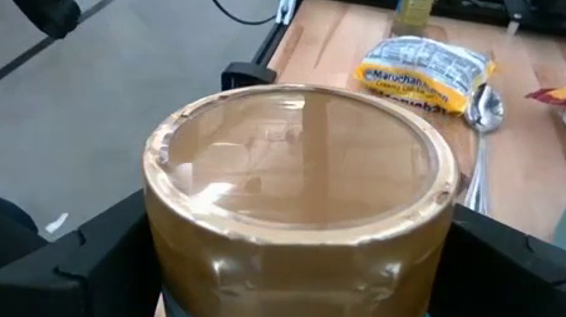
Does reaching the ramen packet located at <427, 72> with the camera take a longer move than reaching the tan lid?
yes

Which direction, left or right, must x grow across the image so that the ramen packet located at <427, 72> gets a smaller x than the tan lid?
left

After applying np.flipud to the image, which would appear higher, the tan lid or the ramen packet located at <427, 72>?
the tan lid

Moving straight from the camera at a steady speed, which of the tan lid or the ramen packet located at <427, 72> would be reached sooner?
the tan lid

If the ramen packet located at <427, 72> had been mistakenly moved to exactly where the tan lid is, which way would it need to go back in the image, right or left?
right

